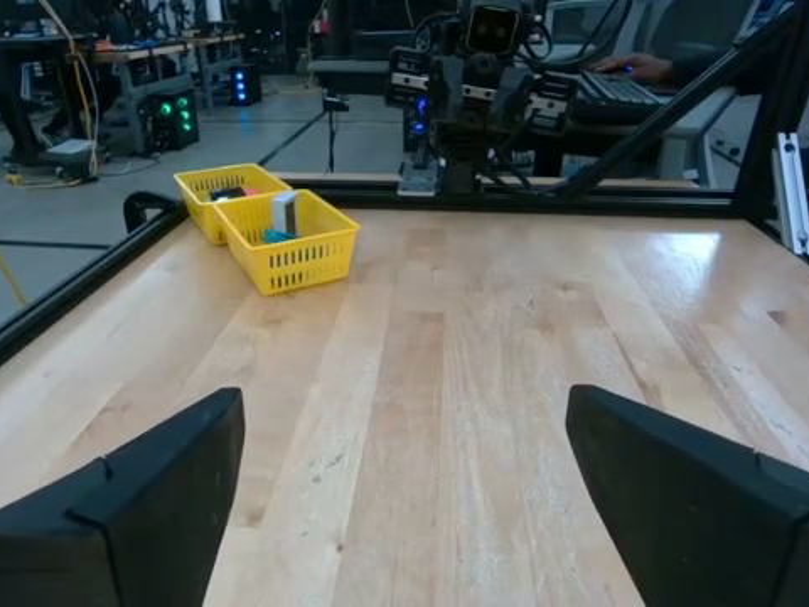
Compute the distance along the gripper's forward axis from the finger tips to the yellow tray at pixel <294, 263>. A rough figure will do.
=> Around 40 cm to go.
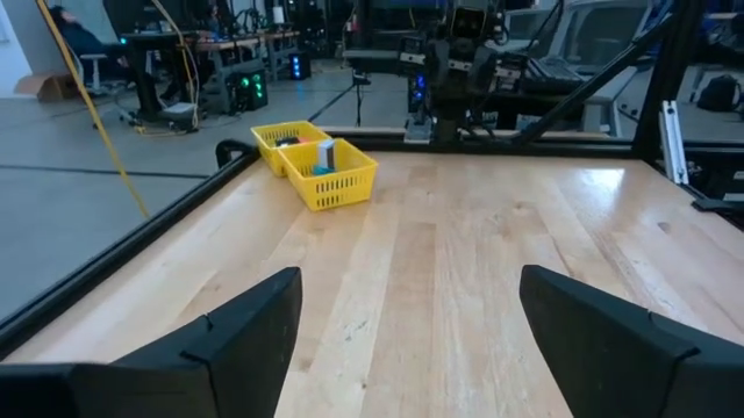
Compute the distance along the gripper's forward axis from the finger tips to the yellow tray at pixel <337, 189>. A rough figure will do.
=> Around 41 cm to go.
